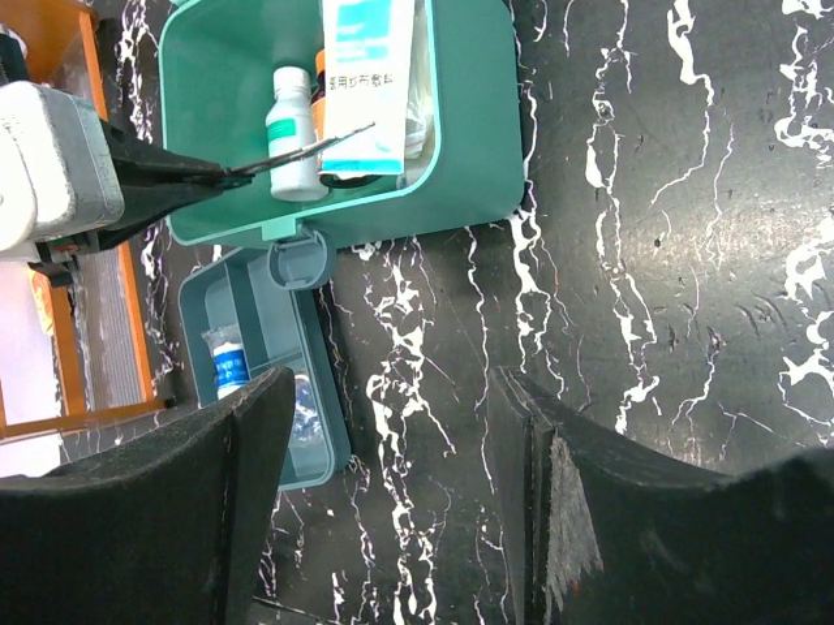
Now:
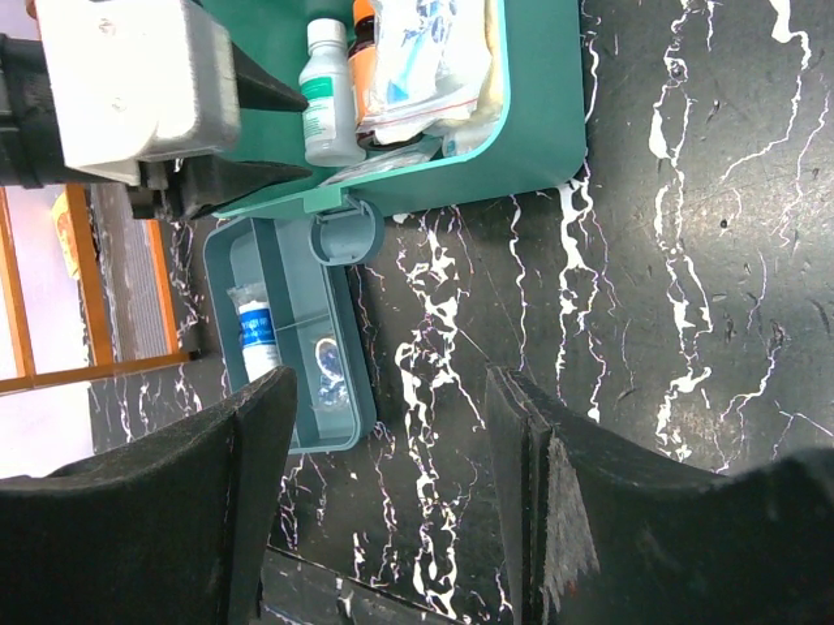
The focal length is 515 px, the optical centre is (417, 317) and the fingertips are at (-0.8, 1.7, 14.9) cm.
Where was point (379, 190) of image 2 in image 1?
[333, 222]
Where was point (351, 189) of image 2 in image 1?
[305, 220]
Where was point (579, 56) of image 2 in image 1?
[517, 101]
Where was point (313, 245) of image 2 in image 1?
[271, 271]
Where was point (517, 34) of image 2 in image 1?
[449, 80]
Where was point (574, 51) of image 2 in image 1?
[512, 97]
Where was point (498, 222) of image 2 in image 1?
[456, 253]
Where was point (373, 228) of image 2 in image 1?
[325, 254]
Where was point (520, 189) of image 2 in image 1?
[474, 221]
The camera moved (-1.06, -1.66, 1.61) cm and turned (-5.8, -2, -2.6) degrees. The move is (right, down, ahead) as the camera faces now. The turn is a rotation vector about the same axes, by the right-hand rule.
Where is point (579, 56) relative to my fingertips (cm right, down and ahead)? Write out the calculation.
Same point in image 1: (517, 101)
Lens distortion: small
Without the rotation = (517, 101) rotated by (5.8, 2, 2.6) degrees = (553, 40)
Parallax in x = 553 - 579 = -26 px
Pixels from centre = 553 - 417 = 136 px
Depth = (focal length * move right - pixels from centre * move ahead) / parallax = (515 * (-1.06) - 136 * 1.61) / (-26) = (-545.9 - 218.96) / (-26) = -764.86 / (-26) = 29.4 cm
Right of the camera ~ 9.3 cm
Down from the camera ~ -15.1 cm
From the fingertips = (right, down, depth) - fingertips = (9.3, -15.1, 29.4) - (-0.8, 1.7, 14.9) = (10.1, -16.8, 14.5) cm
Between the fingers? no
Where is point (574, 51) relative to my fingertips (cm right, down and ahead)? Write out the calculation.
Same point in image 1: (512, 97)
Lens distortion: small
Without the rotation = (512, 97) rotated by (5.8, 2, 2.6) degrees = (548, 36)
Parallax in x = 548 - 574 = -26 px
Pixels from centre = 548 - 417 = 131 px
Depth = (focal length * move right - pixels from centre * move ahead) / parallax = (515 * (-1.06) - 131 * 1.61) / (-26) = (-545.9 - 210.91) / (-26) = -756.81 / (-26) = 29.1 cm
Right of the camera ~ 8.9 cm
Down from the camera ~ -15.2 cm
From the fingertips = (right, down, depth) - fingertips = (8.9, -15.2, 29.1) - (-0.8, 1.7, 14.9) = (9.7, -16.9, 14.2) cm
Between the fingers? no
